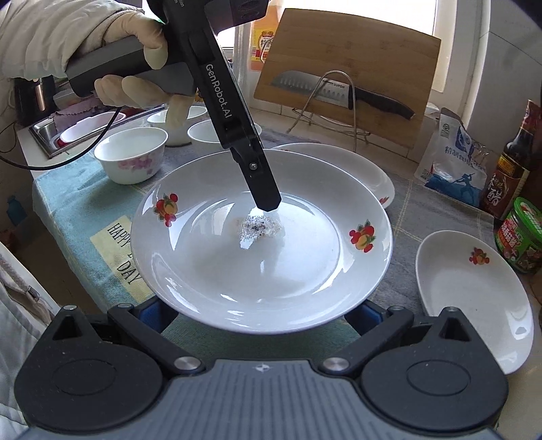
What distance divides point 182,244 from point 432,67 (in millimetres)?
505

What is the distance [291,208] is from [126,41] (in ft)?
0.64

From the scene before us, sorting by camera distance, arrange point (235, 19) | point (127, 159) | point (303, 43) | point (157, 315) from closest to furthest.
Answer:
1. point (157, 315)
2. point (235, 19)
3. point (127, 159)
4. point (303, 43)

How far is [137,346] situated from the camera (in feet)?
0.21

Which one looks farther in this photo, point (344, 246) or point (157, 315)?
point (344, 246)

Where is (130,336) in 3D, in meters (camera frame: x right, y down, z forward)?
(-0.042, 0.033, 0.067)

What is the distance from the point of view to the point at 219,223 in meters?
0.18

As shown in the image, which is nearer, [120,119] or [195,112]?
[195,112]

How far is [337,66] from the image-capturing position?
0.41 meters

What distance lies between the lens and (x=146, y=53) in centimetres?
13.4

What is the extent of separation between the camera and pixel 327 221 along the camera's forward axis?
19.2 cm

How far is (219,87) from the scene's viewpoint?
4.65 inches

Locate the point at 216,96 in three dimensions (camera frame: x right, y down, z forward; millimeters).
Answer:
(-25, -72, 120)

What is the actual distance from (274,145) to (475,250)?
36.4 centimetres

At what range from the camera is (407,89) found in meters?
0.35

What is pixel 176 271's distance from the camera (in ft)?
0.45

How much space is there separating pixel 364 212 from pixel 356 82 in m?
0.37
